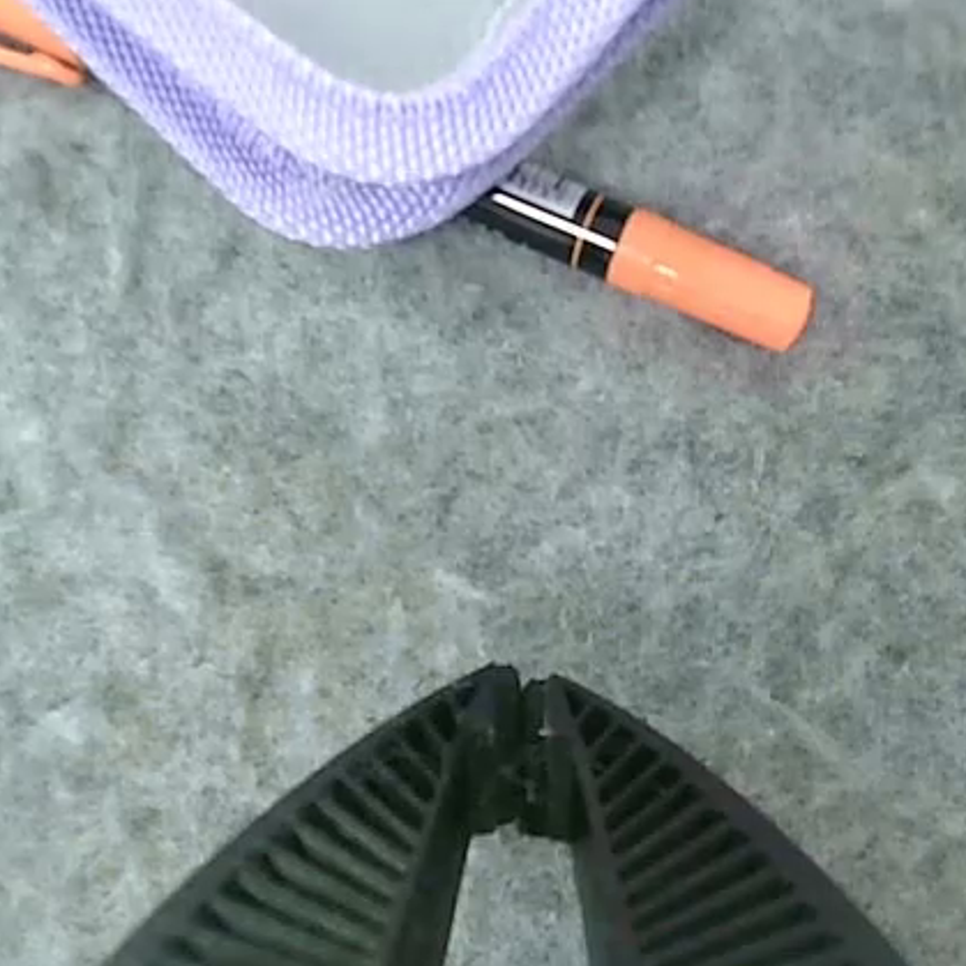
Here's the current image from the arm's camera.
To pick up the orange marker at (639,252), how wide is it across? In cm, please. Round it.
Approx. 1cm.
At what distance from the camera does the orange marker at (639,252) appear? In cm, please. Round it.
Approx. 15cm.
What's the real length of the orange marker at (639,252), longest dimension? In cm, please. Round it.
Approx. 5cm.
